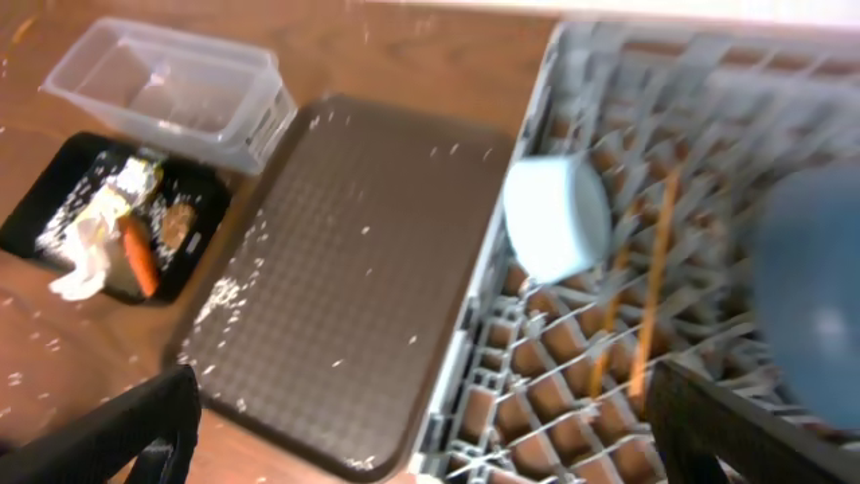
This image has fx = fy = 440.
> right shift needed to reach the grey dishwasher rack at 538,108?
yes
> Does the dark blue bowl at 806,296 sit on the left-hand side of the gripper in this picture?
no
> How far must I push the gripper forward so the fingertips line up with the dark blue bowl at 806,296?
0.167 m
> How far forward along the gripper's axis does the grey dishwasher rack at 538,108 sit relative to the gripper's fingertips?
0.380 m
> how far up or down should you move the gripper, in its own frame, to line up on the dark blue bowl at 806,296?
down by 0.077 m
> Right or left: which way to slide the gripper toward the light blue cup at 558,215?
right
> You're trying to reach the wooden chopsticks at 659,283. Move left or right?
right
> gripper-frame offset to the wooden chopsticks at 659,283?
right by 0.223 m, down by 0.140 m, forward by 0.293 m
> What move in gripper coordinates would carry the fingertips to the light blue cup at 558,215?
right by 0.104 m, down by 0.056 m, forward by 0.254 m
